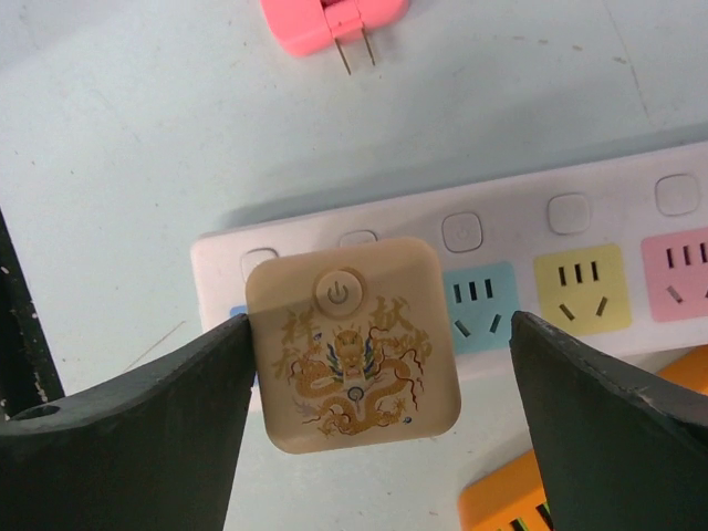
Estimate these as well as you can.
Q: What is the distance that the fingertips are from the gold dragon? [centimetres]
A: The gold dragon is 2 centimetres away.
